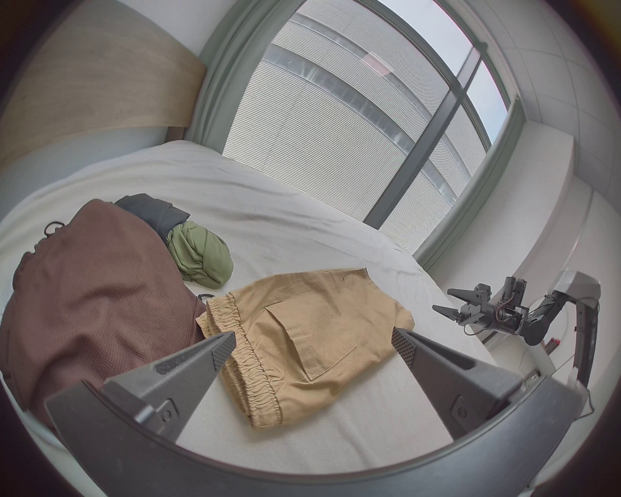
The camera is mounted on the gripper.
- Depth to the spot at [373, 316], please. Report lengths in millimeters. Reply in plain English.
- The camera is 352 millimeters from the spot at [373, 316].
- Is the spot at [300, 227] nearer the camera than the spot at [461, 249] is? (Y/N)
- Y
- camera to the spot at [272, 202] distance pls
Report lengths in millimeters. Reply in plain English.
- I'd estimate 644 millimeters.
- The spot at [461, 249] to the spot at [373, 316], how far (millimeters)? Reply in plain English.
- Straight line: 2013 millimeters.
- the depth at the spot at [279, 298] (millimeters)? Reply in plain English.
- 257 millimeters.
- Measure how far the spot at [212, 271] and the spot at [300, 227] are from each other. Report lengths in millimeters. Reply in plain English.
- Somewhere around 376 millimeters.
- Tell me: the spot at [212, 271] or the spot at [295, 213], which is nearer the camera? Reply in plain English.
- Pretty sure it's the spot at [212, 271].
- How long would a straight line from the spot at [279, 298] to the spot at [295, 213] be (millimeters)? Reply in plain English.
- Looks like 468 millimeters.
